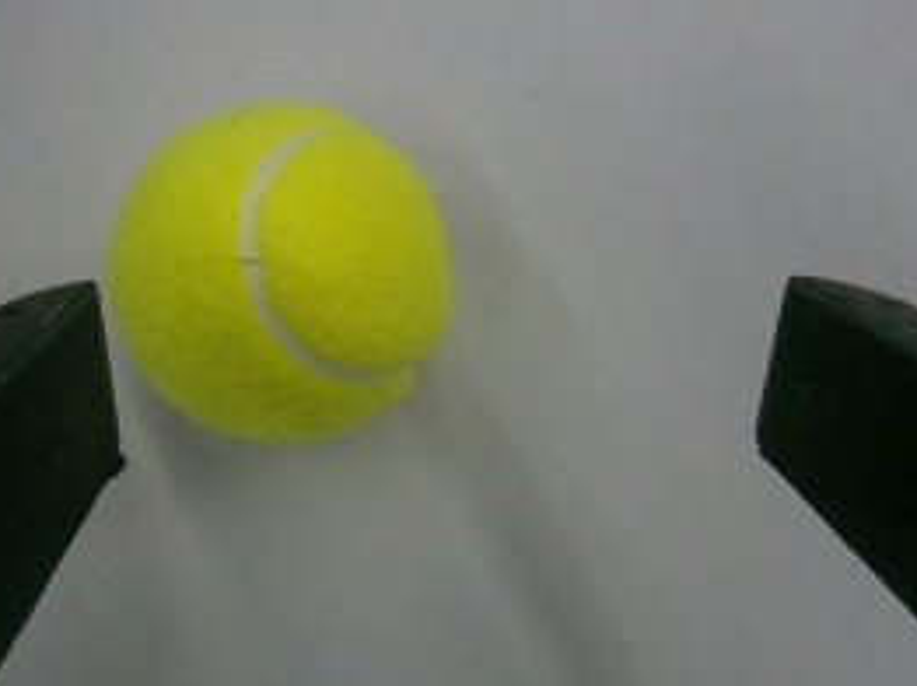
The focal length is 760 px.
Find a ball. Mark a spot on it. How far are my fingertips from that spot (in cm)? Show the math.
Where the fingertips would meet: at (443, 376), depth ≈ 11.2 cm
Ball: at (278, 278), depth ≈ 12.5 cm
Forward = object depth - fingertip depth = 12.5 - 11.2 = 1.3 cm
Right of the fingertips ≈ -2.6 cm
Down from the fingertips ≈ -1.5 cm
Distance = sqrt(forward^2 + right^2 + down^2) = sqrt(1.3^2 + (-2.6)^2 + (-1.5)^2) = 3.3 cm
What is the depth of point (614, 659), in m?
0.161
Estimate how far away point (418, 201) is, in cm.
13.9
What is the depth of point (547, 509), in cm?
17.1
